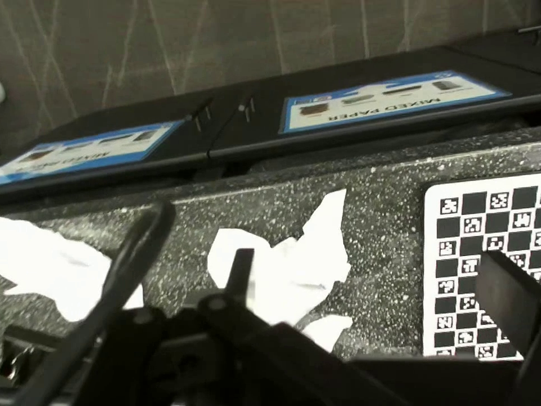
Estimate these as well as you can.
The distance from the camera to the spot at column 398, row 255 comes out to fourteen inches.
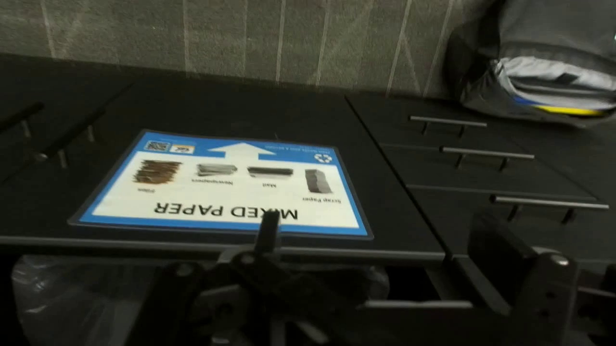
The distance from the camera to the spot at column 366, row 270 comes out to sixteen inches.
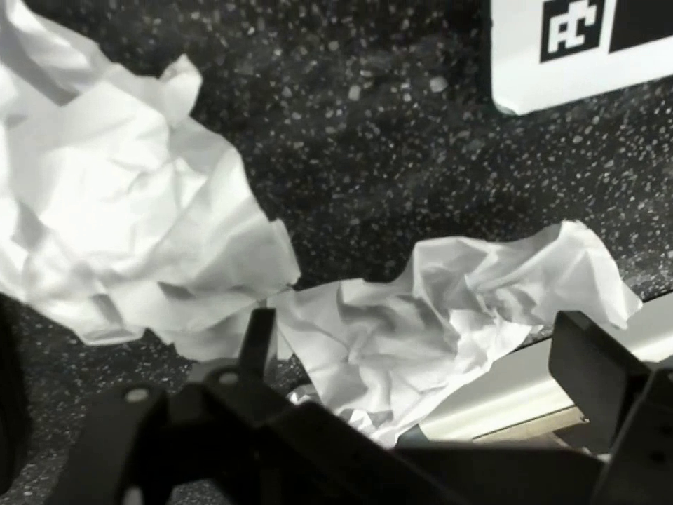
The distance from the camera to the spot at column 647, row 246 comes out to eight inches.
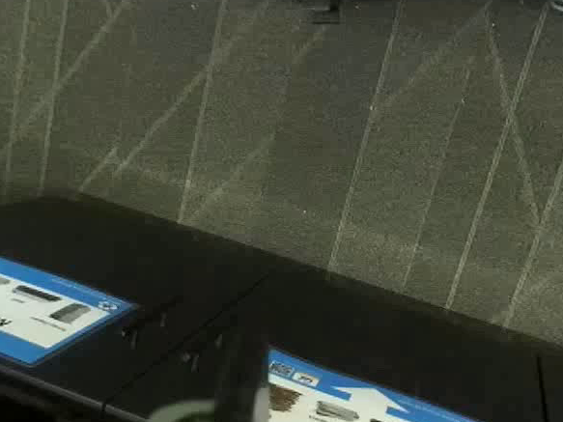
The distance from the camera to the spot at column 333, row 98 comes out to fifty-one inches.
